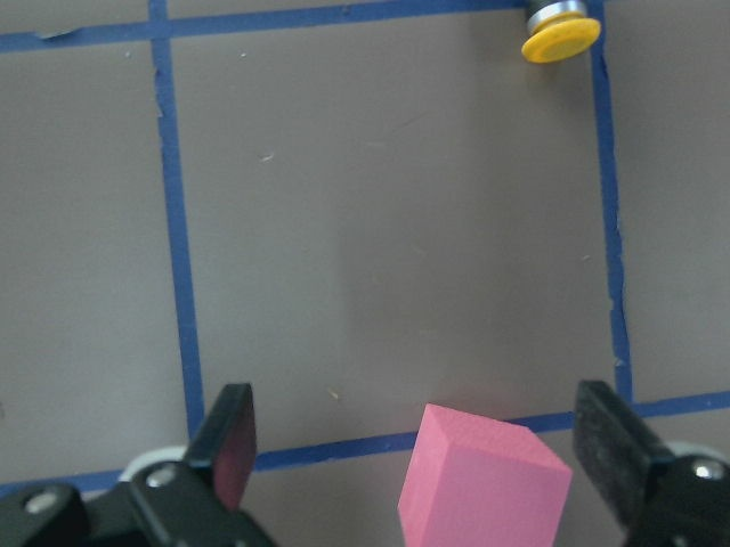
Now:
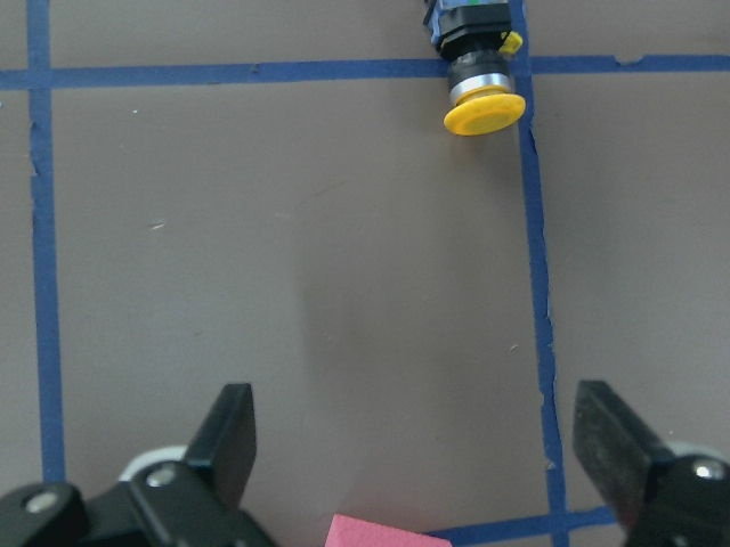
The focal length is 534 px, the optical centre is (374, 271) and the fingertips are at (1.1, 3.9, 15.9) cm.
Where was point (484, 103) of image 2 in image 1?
[561, 30]
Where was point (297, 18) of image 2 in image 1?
out of view
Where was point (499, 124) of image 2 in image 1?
[573, 50]
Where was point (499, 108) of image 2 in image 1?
[575, 33]
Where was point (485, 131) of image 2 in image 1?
[559, 58]
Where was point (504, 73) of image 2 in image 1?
[580, 1]
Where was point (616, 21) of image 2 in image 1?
out of view
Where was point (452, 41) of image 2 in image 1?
out of view
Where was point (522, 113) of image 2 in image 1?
[597, 37]
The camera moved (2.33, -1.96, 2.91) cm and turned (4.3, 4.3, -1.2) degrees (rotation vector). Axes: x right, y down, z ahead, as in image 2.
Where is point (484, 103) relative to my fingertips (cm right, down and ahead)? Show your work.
Same point in image 1: (561, 30)
Lens distortion: small
With the camera's turn undone = (561, 30) rotated by (-4.3, -4.3, 1.2) degrees = (517, 85)
Disparity in x = 517 − 484 = 33 px
Pixels from centre = 517 − 374 = 143 px
Depth = (focal length × move right − pixels from centre × move ahead) / disparity = (534 × 2.33 − 143 × 2.91) / 33 = (1244.22 − 416.13) / 33 = 828.09 / 33 = 25.1 cm
Right of the camera = (x − centre x) × depth / focal length = (484 − 374) × 25.1 / 534 = 5.2 cm
Down from the camera = (y − centre y) × depth / focal length = (103 − 271) × 25.1 / 534 = -7.9 cm
Offset = (right, down, depth) − fingertips = (5.2, -7.9, 25.1) − (1.1, 3.9, 15.9) = (4.1, -11.8, 9.2) cm
Between the fingers? no
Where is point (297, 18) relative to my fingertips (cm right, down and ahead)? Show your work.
Same point in image 1: out of view, so can't triangulate
Depth ≈ 26.9 cm
Right of the camera = (x − centre x) × depth / focal length = (297 − 374) × 26.9 / 534 = -3.9 cm
Down from the camera = (y − centre y) × depth / focal length = (18 − 271) × 26.9 / 534 = -12.7 cm
Offset = (right, down, depth) − fingertips = (-3.9, -12.7, 26.9) − (1.1, 3.9, 15.9) = (-5.0, -16.6, 11.0) cm
Between the fingers? no
